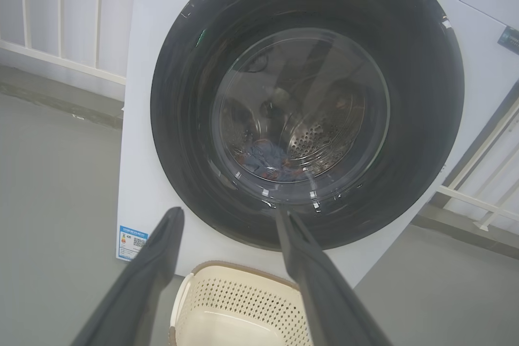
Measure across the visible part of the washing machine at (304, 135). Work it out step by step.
Actual size ≈ 60.5 cm
Endpoints: (123, 124), (468, 146)
Size in pixels = √((468 - 123)² + (146 - 124)²) = 346 px
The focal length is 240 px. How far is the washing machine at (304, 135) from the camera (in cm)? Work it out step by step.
Depth = focal length · actual size / size in pixels = 240 · 60.5 / 346 = 42.0 cm
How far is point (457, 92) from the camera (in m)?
0.323
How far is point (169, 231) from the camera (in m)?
0.088
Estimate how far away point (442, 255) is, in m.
1.170
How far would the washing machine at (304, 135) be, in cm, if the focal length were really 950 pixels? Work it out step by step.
Depth = focal length · actual size / size in pixels = 950 · 60.5 / 346 = 166.1 cm
